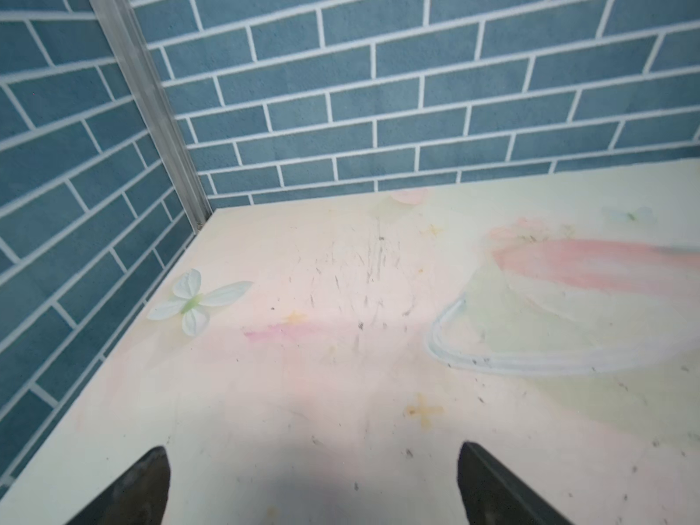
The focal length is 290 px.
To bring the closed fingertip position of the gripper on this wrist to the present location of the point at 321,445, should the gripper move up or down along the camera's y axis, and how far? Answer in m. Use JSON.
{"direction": "down", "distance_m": 0.054}

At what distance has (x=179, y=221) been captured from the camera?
0.462 metres

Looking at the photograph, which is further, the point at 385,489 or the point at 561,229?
the point at 561,229

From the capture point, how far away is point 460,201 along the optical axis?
415mm

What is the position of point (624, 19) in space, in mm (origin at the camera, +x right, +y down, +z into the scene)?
(289, -241, 383)

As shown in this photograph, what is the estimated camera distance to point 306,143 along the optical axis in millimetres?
458

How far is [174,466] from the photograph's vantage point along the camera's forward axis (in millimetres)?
177

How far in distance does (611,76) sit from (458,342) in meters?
0.384

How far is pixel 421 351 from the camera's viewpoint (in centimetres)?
23.5

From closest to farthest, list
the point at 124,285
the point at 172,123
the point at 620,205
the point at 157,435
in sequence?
the point at 157,435
the point at 124,285
the point at 620,205
the point at 172,123

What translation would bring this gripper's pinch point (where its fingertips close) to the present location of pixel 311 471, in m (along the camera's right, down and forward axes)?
(-0.011, 0.063, 0.083)

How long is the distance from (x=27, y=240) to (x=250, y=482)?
0.987 feet

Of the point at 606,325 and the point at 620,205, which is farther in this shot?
the point at 620,205

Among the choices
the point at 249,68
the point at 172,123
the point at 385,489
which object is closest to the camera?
the point at 385,489

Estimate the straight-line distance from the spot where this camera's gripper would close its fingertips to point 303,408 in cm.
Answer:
12.5

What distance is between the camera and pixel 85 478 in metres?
0.173

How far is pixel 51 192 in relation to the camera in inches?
10.77

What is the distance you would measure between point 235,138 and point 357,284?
1.026 ft

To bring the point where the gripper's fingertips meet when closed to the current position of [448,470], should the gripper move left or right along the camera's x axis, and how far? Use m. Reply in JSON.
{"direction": "right", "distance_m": 0.069}

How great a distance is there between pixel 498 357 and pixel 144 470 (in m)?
0.227

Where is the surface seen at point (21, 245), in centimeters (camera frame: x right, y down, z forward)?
(-31.2, -1.6, 24.2)

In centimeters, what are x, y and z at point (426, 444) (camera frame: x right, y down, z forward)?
(4.6, 10.5, 18.1)

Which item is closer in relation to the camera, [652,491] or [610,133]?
[652,491]

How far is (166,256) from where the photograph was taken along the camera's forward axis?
426 millimetres

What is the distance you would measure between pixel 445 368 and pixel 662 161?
0.464 m

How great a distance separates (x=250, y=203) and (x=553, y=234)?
1.416 ft

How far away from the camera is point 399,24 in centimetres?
38.0
